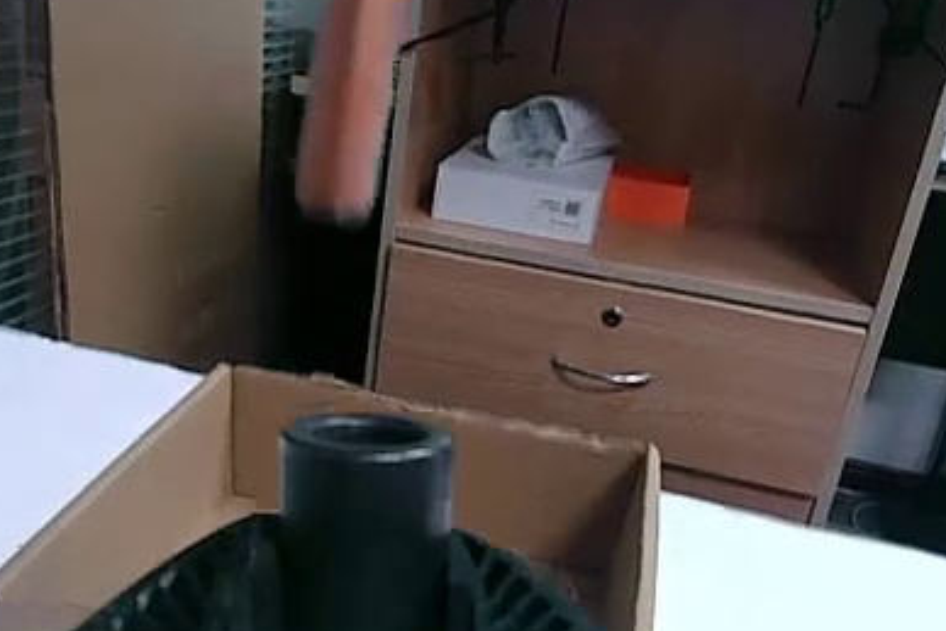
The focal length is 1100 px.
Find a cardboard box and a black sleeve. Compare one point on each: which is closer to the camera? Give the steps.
Cardboard box: at (96, 554), depth ≈ 28.1 cm
Black sleeve: at (362, 595), depth ≈ 11.9 cm
Compare the depths: 11.9 < 28.1
Answer: black sleeve
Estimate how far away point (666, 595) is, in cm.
34.4
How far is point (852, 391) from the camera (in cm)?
90.6
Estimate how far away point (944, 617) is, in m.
0.346
